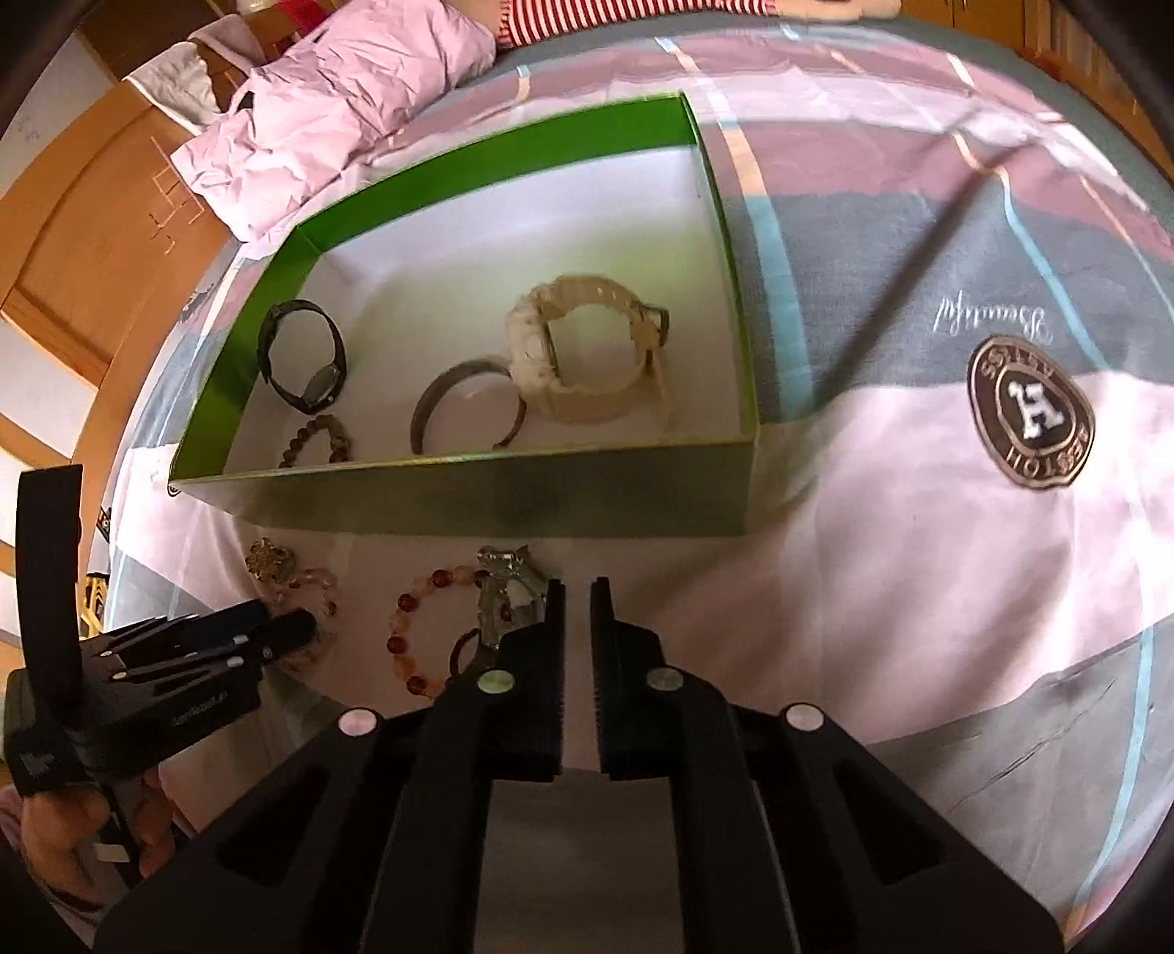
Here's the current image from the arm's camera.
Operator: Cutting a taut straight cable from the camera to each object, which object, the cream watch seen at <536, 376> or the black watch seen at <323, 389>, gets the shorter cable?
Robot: The cream watch.
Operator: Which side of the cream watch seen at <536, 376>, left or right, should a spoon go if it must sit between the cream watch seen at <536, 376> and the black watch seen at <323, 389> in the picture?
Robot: Left.
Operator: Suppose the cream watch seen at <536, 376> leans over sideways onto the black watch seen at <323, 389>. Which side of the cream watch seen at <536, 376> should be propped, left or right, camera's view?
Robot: Left.
